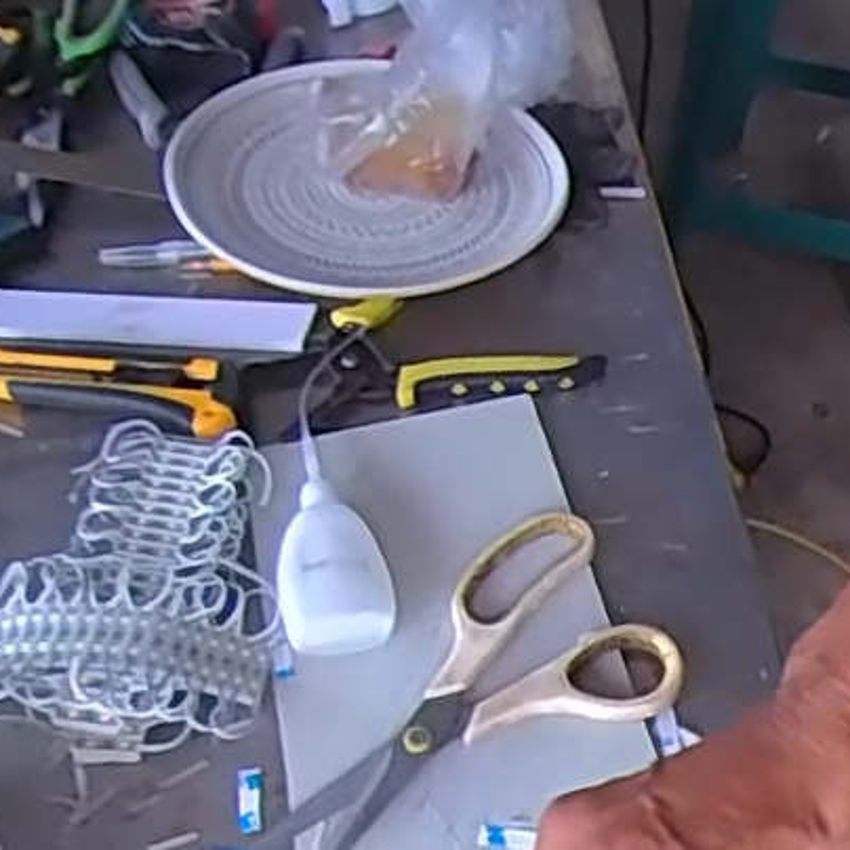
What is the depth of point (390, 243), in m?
0.65
